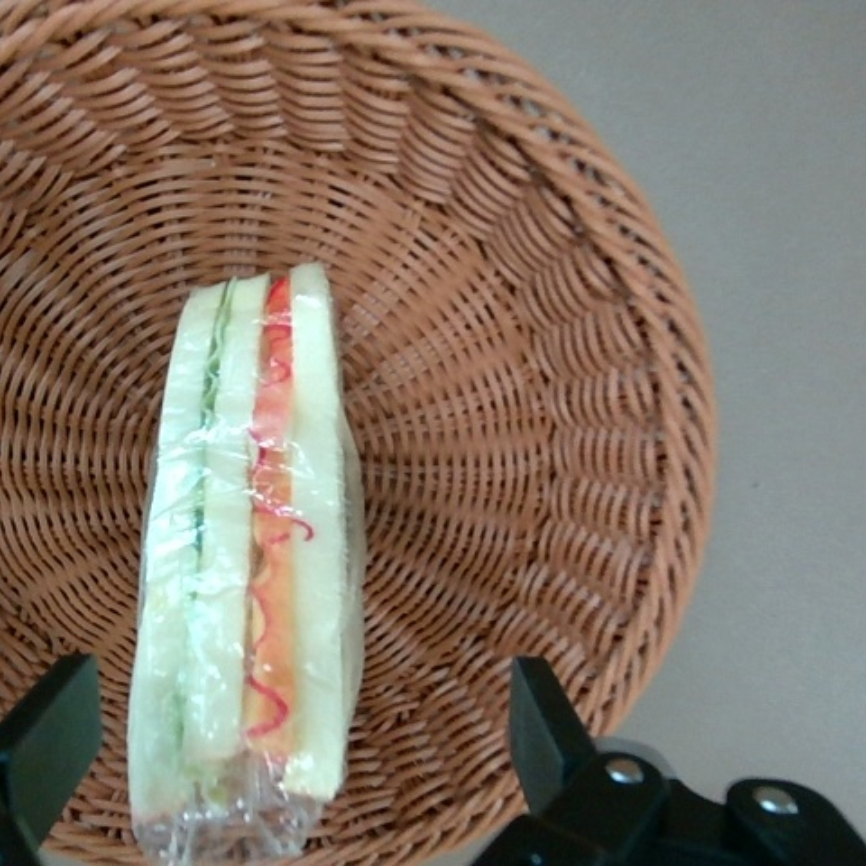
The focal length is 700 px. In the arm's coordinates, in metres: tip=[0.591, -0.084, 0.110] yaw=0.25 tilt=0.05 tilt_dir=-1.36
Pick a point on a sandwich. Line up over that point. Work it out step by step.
Sandwich: at (249, 560)
Going straight down, the gripper lands at: (310, 666)
Offset right in the picture ~ -0.014 m
Offset up in the picture ~ 0.021 m
Picture right, in the arm's axes = (cos(yaw), sin(yaw)) = (cos(0.25), sin(0.25)) = (0.969, 0.247)
Picture up, in the arm's axes = (-sin(yaw), cos(yaw)) = (-0.247, 0.969)
Move = offset right * picture right + offset up * picture up = -0.014 * (0.969, 0.247) + 0.021 * (-0.247, 0.969) = (-0.019, 0.017) m
New position = tip + move = (0.591, -0.084) + (-0.019, 0.017) = (0.572, -0.067) m
Length of the move = sqrt((-0.019)**2 + 0.017**2) = 0.025 m
Lined up to begin with (within 0.02 m)? 0.025 >= 0.02, so no
